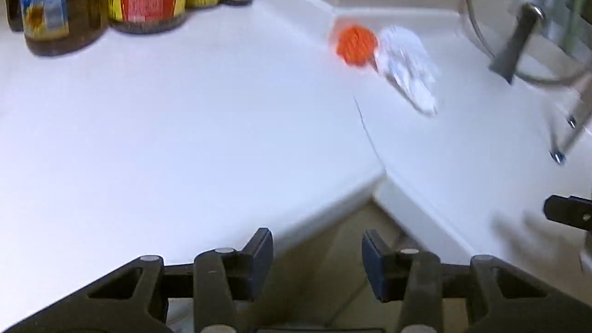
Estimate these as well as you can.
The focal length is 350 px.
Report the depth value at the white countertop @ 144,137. about 26.8 centimetres
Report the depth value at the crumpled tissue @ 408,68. about 42.1 centimetres
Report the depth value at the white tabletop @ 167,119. about 29.1 centimetres
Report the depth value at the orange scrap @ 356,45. about 44.4 centimetres
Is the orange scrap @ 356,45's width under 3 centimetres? no
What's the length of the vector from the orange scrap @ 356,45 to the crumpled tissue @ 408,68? about 7.7 centimetres
